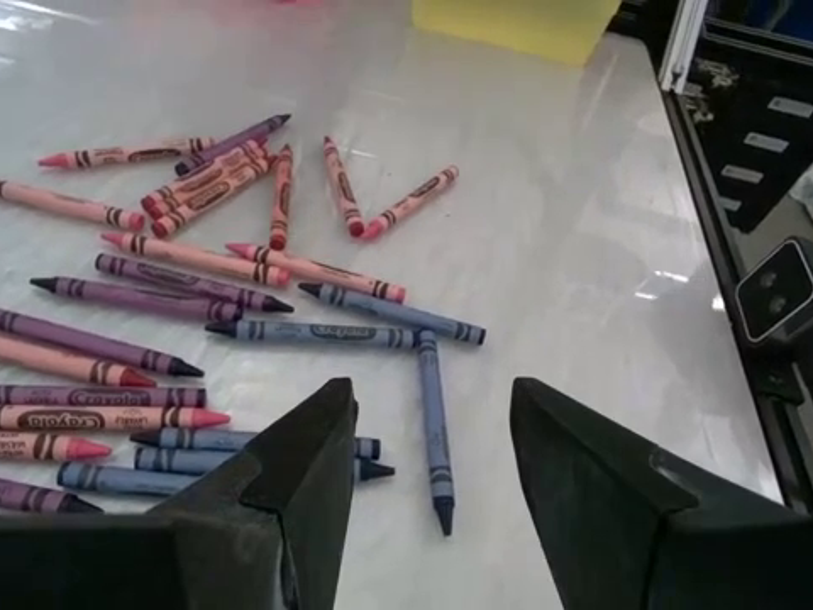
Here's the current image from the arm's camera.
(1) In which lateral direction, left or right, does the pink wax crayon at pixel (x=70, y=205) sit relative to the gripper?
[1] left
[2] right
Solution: [1] left
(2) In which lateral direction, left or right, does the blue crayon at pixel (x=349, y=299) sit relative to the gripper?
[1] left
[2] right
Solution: [1] left
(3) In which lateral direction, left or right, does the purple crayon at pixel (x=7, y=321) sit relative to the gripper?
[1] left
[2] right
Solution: [1] left
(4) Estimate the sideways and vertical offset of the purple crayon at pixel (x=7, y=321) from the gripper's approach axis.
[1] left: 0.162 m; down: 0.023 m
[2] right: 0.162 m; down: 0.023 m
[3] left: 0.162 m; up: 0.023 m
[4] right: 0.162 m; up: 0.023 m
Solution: [1] left: 0.162 m; down: 0.023 m
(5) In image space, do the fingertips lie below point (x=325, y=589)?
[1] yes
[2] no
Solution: [2] no
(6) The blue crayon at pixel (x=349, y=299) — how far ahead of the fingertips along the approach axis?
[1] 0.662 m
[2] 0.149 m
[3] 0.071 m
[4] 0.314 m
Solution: [2] 0.149 m
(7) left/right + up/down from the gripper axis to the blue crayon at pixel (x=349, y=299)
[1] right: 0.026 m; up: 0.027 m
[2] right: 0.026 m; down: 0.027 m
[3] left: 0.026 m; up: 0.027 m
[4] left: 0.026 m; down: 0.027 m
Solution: [4] left: 0.026 m; down: 0.027 m
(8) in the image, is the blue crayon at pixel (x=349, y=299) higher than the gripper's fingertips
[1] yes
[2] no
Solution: [1] yes
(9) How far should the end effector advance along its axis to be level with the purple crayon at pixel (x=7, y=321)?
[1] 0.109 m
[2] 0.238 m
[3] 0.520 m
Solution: [1] 0.109 m
